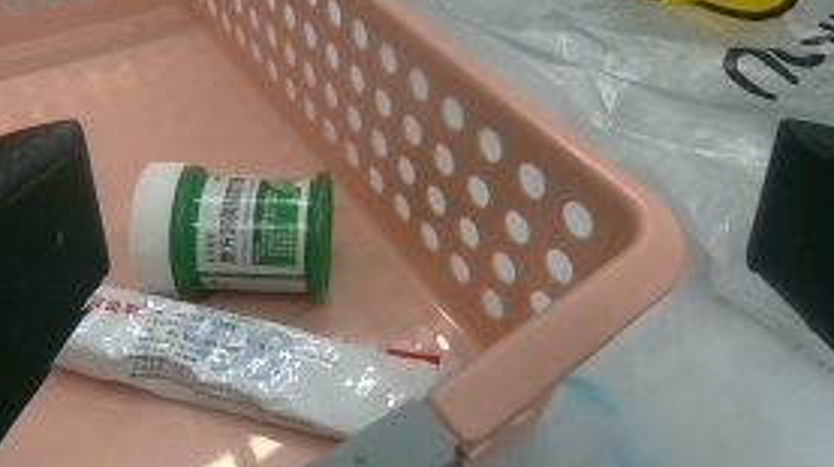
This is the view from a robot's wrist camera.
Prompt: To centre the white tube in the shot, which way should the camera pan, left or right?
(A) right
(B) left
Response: (B) left

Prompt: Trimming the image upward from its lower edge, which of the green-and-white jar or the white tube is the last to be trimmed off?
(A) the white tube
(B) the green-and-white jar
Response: (B) the green-and-white jar

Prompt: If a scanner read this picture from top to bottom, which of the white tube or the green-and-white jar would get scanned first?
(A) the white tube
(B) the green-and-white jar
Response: (B) the green-and-white jar

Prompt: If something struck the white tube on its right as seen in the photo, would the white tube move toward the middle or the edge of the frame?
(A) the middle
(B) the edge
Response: (B) the edge

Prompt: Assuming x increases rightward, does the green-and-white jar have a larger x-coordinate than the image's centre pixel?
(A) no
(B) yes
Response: (A) no

